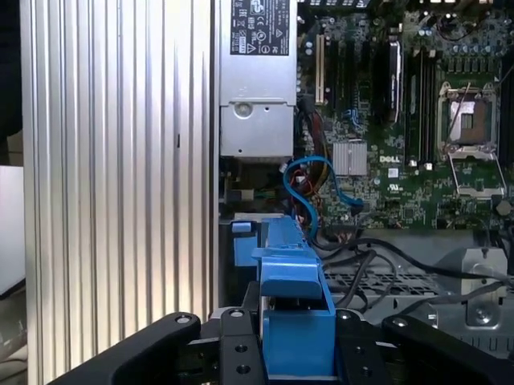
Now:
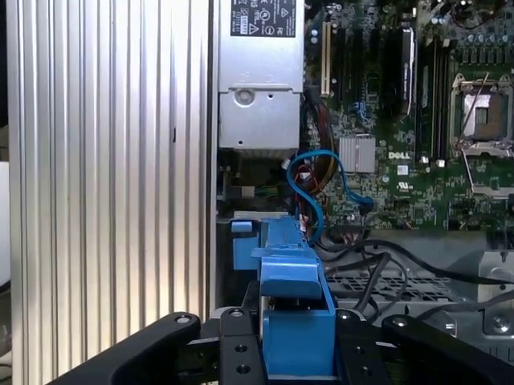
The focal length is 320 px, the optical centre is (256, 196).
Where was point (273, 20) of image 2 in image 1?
[269, 40]
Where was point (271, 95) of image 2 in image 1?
[267, 108]
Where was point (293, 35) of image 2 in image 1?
[287, 54]
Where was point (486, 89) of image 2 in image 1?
[471, 96]
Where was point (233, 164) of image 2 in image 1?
[233, 170]
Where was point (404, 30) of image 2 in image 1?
[391, 44]
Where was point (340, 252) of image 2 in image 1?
[335, 250]
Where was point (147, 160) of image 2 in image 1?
[153, 164]
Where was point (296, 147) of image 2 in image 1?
[291, 155]
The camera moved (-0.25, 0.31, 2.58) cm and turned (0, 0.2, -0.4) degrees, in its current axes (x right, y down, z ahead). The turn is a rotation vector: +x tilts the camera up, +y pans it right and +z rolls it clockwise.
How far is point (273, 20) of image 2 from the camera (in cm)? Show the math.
Match in image 1: (269, 40)
Lens distortion: small
Corrected for the turn = (269, 40) rotated by (0, -0.2, 0.4) degrees = (269, 40)
Disparity in y = 40 − 20 = 20 px
Pixels from centre = 40 − 196 = -156 px
Depth = (focal length × move down − pixels from centre × move ahead) ÷ disparity = (320 × 0.31 − (-156) × 2.58) ÷ 20 = (99.2 − (-402.48)) ÷ 20 = 501.68 ÷ 20 = 25.1 cm
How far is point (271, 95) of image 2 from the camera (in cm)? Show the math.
Match in image 1: (267, 108)
Lens distortion: small
Corrected for the turn = (267, 108) rotated by (0, -0.2, 0.4) degrees = (266, 108)
Disparity in y = 108 − 95 = 13 px
Pixels from centre = 108 − 196 = -88 px
Depth = (focal length × move down − pixels from centre × move ahead) ÷ disparity = (320 × 0.31 − (-88) × 2.58) ÷ 13 = (99.2 − (-227.04)) ÷ 13 = 326.24 ÷ 13 = 25.1 cm
